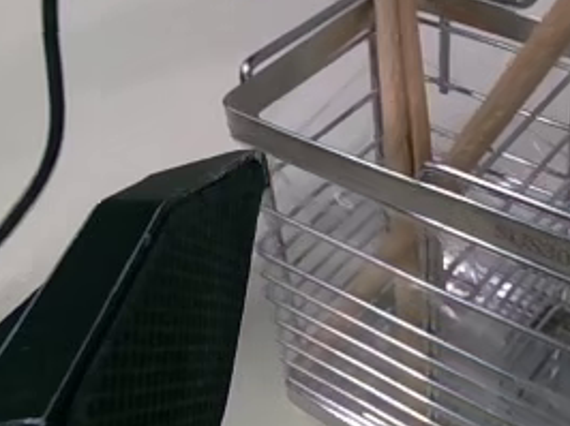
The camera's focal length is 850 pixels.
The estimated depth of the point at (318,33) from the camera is 24.7 centimetres.
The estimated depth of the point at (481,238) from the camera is 19.4 centimetres.
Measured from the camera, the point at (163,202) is 8.1 centimetres away.
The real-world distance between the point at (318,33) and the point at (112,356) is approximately 19.2 centimetres.
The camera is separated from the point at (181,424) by 7.9 centimetres.
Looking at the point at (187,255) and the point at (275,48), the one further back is the point at (275,48).
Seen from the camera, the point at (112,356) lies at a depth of 6.7 centimetres.
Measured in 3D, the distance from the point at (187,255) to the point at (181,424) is 1.5 centimetres.
